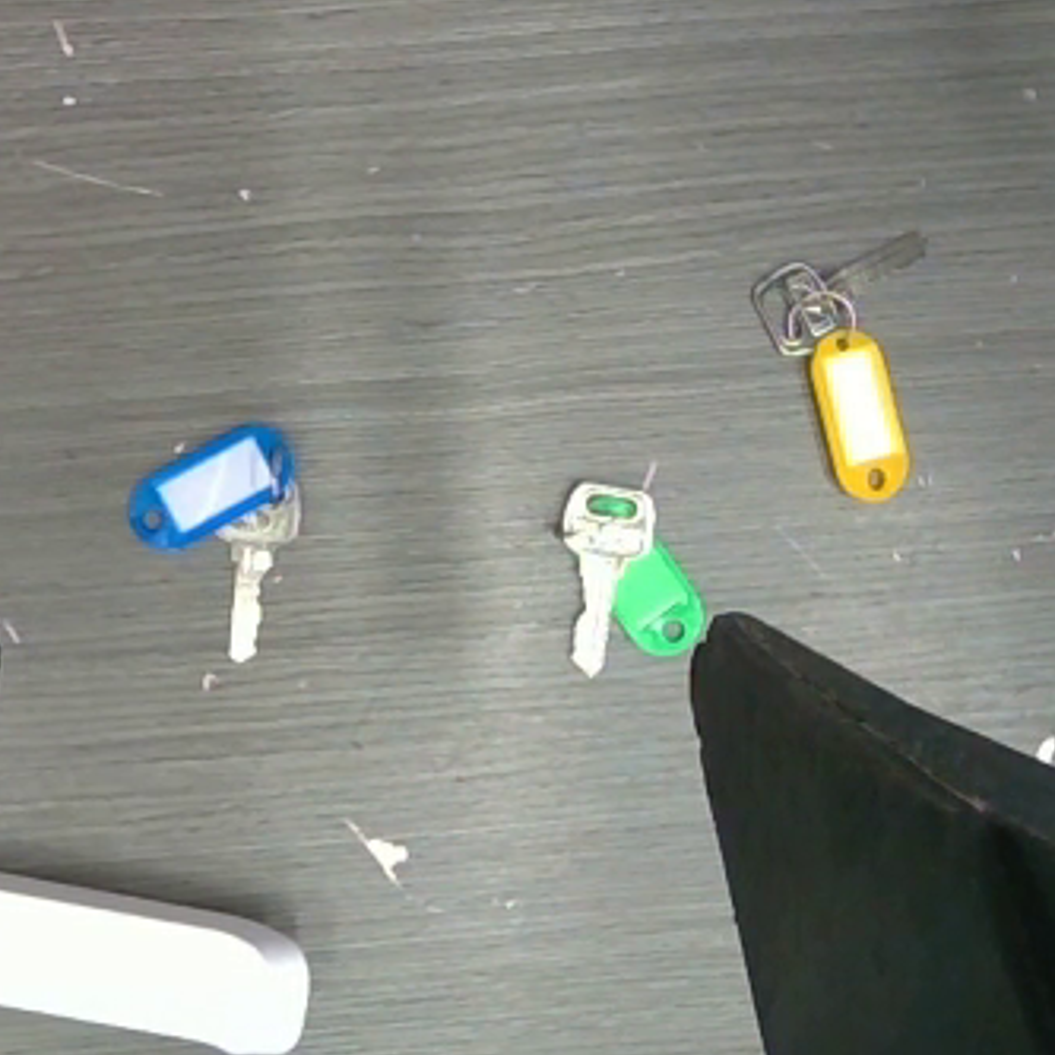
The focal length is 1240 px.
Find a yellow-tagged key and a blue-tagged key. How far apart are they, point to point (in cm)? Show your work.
Yellow-tagged key: pixel (847, 369), depth: about 34.3 cm
Blue-tagged key: pixel (236, 476), depth: about 34.1 cm
Offset across the image: about 17.2 cm
Depth offset = 34.3 - 34.1 = 0.2 cm
Total distance = sqrt(offset across the image^2 + depth offset^2) = sqrt(17.2^2 + 0.2^2) = 17.2 cm
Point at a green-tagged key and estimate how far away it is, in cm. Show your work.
Location: (657, 606)
Opposite edges: (626, 627), (689, 585)
Apparent size = sqrt((689 - 626)^2 + (627 - 585)^2) = 76 px
Real size: about 2.1 cm
Distance = focal length * real size / apparent size = 1240 * 2.1 / 76 = 34.3 cm
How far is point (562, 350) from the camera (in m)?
0.348
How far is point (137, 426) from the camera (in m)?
0.347
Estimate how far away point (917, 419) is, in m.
0.349
